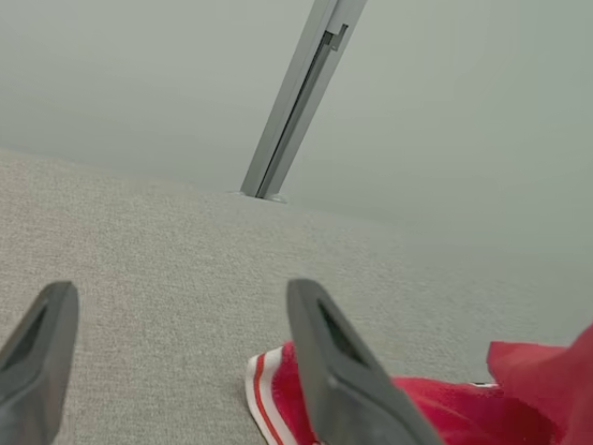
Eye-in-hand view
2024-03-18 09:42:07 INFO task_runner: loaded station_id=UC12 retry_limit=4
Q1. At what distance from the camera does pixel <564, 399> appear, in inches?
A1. The camera sees pixel <564, 399> at a depth of 7.9 in.

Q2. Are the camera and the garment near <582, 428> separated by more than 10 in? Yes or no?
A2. no

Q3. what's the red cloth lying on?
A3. It's lying on a grey, woven-looking surface.

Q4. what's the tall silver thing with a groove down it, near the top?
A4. It's a metal post.

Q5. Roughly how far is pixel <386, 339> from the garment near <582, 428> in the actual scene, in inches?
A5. The straight-line distance between pixel <386, 339> and the garment near <582, 428> is 6.8 in.

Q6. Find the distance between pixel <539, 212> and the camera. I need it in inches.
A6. Looking through the camera, pixel <539, 212> is about 38.1 in away.

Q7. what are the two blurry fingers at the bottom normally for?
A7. They're for gripping and holding objects.

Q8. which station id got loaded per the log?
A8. UC12

